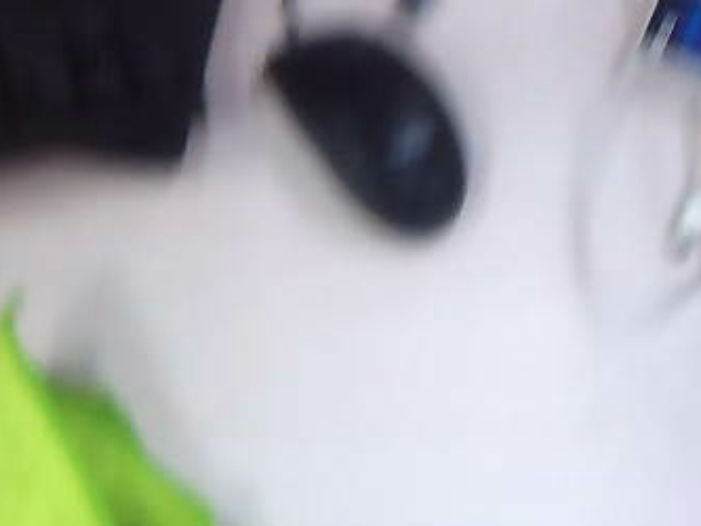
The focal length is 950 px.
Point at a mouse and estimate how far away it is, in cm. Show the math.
Pixel: (384, 131)
Endpoints: (316, 37), (448, 221)
Apparent size = √((448 − 316)² + (221 − 37)²) = 226 px
Actual size ≈ 9.8 cm
Depth = focal length × actual size ÷ apparent size = 950 × 9.8 ÷ 226 = 41.2 cm
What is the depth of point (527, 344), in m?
0.397
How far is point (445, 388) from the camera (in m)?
0.383
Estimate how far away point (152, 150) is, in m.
0.393
